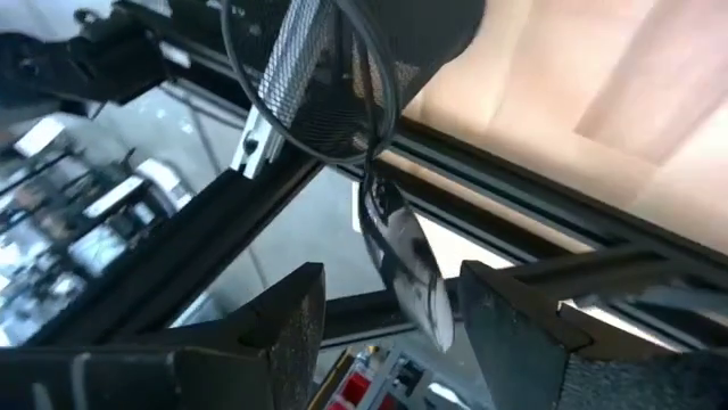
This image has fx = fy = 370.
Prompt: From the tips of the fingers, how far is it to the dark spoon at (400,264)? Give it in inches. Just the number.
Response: 0.6

